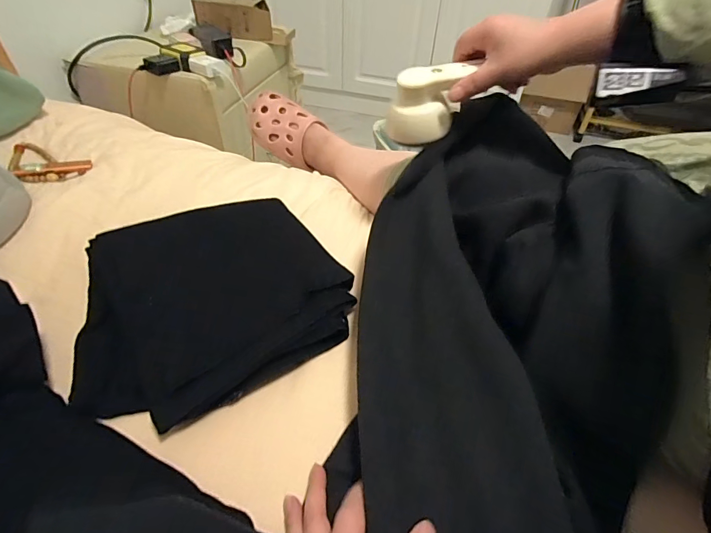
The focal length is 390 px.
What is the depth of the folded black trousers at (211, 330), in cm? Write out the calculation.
Endpoints: (77, 335), (349, 333)
True size ≈ 32.0 cm
Apparent size = sqrt((349 - 77)^2 + (335 - 333)^2) = 272 px
Depth = focal length * true size / apparent size = 390 * 32.0 / 272 = 45.9 cm
